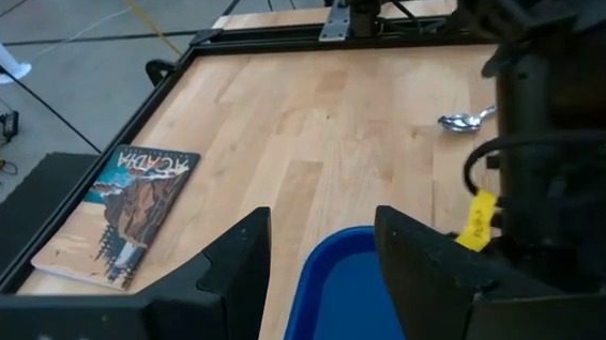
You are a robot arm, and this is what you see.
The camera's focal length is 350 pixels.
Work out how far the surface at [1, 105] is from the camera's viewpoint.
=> 280.9 cm
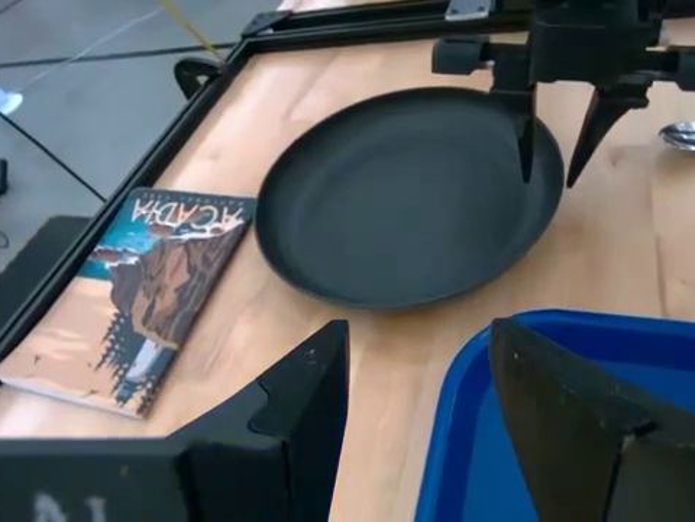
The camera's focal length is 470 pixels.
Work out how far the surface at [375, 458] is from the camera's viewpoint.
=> 28.4 cm
